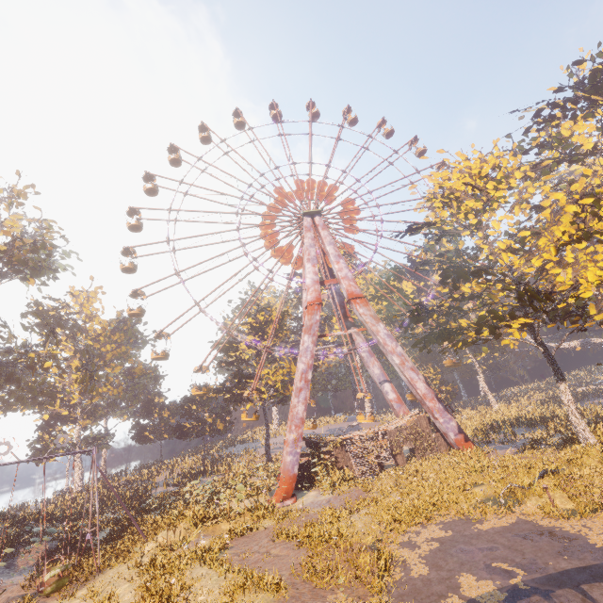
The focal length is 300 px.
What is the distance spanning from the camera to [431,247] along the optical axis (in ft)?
71.8

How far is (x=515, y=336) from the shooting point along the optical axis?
22094 millimetres

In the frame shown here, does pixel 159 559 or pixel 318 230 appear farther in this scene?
pixel 318 230

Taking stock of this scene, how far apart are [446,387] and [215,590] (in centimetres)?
4442

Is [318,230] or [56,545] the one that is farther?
[318,230]

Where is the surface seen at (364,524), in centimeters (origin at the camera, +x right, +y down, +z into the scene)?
(310, 1101, 1490)

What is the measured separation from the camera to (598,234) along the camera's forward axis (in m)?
15.2

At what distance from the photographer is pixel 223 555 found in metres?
13.0

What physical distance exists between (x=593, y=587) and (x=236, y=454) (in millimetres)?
46102

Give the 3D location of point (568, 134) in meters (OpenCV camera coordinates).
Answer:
(23.31, -14.60, 26.31)

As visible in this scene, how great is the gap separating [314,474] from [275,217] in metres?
28.7

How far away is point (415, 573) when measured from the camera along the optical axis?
417 inches

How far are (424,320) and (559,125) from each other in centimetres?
2408

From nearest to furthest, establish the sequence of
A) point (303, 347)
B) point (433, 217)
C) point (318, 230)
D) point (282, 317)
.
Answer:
1. point (433, 217)
2. point (303, 347)
3. point (318, 230)
4. point (282, 317)

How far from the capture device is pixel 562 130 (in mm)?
26703

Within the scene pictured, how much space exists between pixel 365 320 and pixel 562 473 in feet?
55.4

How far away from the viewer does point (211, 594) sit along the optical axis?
33.4ft

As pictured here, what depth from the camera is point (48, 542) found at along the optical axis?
74.1ft

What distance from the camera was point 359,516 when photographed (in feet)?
53.8

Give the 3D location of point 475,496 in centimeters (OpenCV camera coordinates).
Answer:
(918, 1027, 1592)

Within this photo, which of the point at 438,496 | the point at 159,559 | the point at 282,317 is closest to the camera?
the point at 159,559

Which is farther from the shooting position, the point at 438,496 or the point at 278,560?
the point at 438,496

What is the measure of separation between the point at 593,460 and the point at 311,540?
46.1ft
